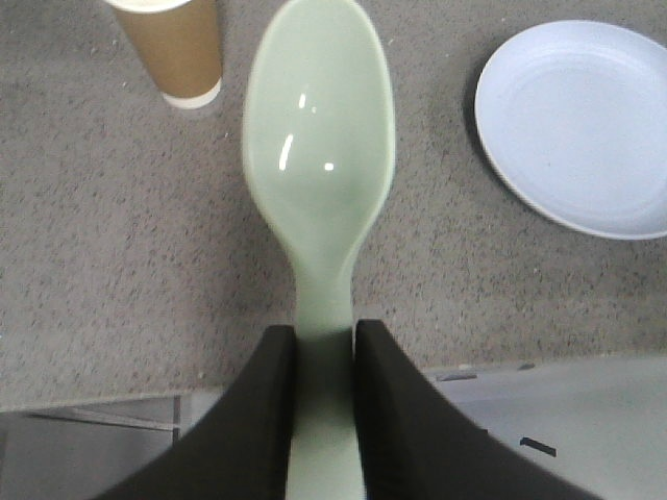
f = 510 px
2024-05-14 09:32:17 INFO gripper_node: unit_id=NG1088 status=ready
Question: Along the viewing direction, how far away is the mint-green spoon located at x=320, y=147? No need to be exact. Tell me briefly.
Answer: 15 cm or so.

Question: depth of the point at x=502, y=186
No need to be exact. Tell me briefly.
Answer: Around 45 cm.

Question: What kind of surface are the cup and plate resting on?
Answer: A speckled grey-brown surface.

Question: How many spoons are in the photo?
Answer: There is one spoon.

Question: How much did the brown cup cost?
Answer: Can't tell from the photo.

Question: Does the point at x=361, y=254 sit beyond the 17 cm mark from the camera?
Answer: Yes

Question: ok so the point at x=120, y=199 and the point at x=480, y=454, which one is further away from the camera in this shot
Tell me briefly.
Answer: Probably the point at x=120, y=199.

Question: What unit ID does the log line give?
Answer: The unit ID is NG1088.

